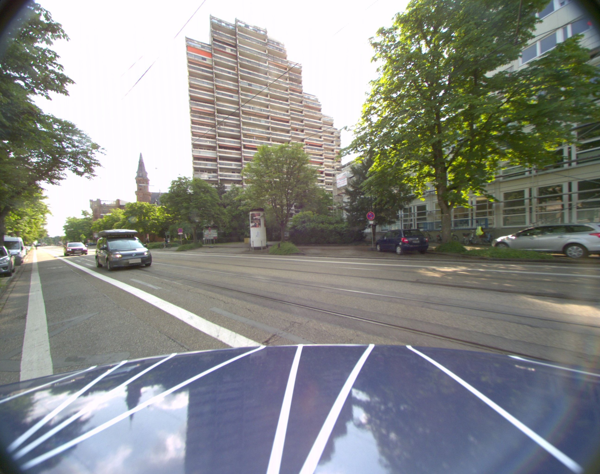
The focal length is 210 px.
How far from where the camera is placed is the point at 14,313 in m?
5.43

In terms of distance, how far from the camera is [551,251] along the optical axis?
29.1ft

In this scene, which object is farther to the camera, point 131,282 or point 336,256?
point 336,256

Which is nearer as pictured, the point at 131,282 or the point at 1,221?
the point at 131,282

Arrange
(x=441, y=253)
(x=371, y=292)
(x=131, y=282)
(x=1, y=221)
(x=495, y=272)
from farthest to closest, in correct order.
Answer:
(x=1, y=221) > (x=441, y=253) > (x=131, y=282) > (x=495, y=272) > (x=371, y=292)

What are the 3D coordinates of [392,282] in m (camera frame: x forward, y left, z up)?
(6.89, -2.97, -1.42)

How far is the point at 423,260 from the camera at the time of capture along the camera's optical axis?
11.1 metres

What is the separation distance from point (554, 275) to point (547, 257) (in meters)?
1.71

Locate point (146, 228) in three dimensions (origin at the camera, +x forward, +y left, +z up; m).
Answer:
(51.16, 37.58, 2.59)

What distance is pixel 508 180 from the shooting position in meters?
16.3

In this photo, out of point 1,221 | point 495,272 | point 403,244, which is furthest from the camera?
point 1,221

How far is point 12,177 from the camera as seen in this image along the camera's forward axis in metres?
11.5

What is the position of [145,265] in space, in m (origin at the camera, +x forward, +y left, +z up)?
(11.29, 8.31, -1.41)

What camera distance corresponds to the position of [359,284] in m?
6.93

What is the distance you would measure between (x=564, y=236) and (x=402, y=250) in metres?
6.01

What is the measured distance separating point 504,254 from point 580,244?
222cm

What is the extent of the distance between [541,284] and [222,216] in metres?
32.2

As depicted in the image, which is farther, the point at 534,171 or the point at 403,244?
the point at 534,171

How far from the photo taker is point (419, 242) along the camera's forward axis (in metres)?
11.0

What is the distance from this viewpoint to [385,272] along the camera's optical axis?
347 inches

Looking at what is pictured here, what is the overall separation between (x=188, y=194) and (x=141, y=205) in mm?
21569

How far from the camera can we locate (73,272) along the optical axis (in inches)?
492

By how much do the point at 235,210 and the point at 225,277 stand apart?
34846mm
